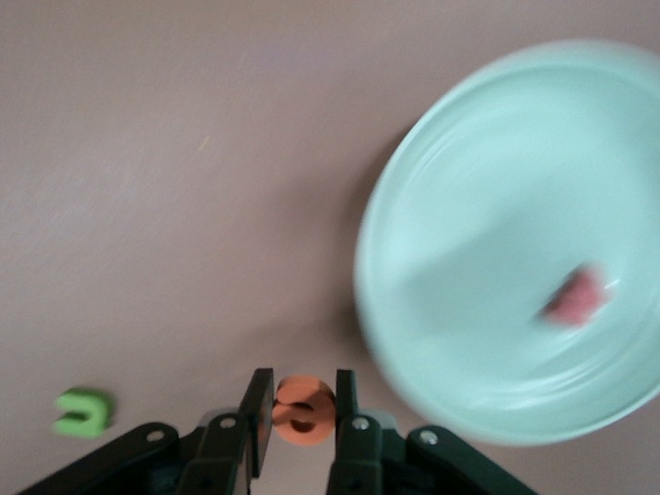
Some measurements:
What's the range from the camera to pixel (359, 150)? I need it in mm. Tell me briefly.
Pixel (359, 150) appears at a camera distance of 206 mm.
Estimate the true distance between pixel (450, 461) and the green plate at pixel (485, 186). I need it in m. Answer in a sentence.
The real-world distance between pixel (450, 461) and the green plate at pixel (485, 186) is approximately 0.149 m.
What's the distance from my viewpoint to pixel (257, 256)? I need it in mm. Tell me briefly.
The camera is separated from pixel (257, 256) by 212 mm.
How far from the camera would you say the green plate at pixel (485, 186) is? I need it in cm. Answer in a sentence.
Seen from the camera, the green plate at pixel (485, 186) lies at a depth of 20.9 cm.
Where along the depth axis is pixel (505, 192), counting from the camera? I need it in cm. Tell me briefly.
Looking through the camera, pixel (505, 192) is about 21.1 cm away.
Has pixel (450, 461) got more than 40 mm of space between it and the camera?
yep
